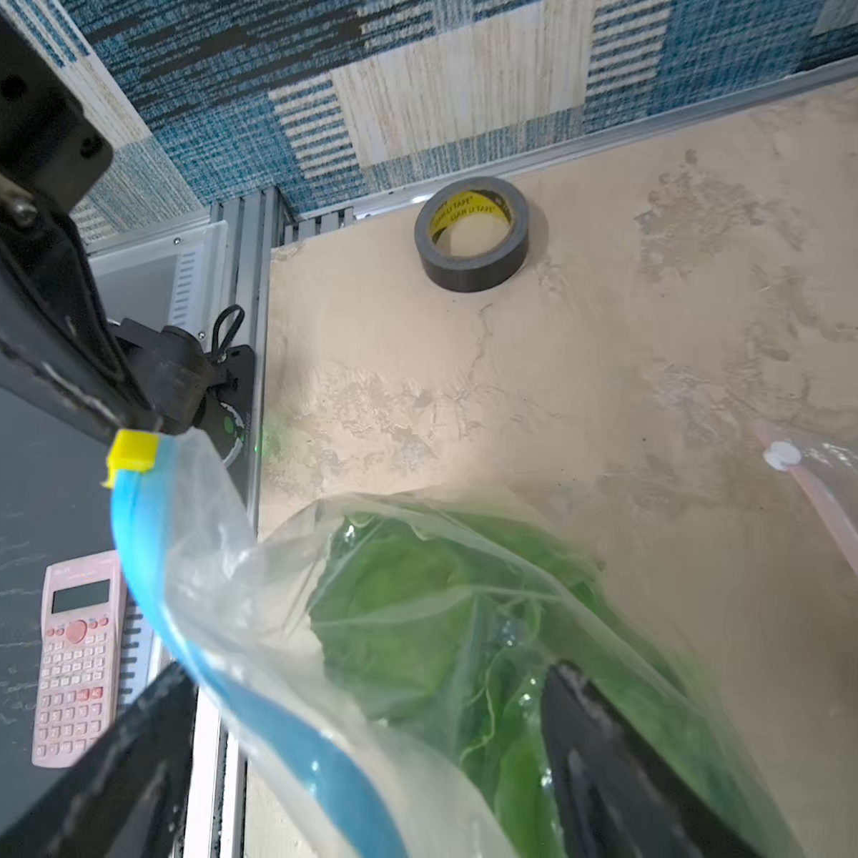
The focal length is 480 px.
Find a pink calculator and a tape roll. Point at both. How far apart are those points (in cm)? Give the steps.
Pink calculator: at (85, 588), depth ≈ 43.6 cm
Tape roll: at (485, 194), depth ≈ 47.2 cm
Difference across the image ≈ 50.8 cm
Depth difference = 47.2 - 43.6 = 3.6 cm
Total distance = √(difference across the image² + depth difference²) = √(50.8² + 3.6²) = 50.9 cm
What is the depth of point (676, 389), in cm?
37.4
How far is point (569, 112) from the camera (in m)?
0.533
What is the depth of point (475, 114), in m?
0.533
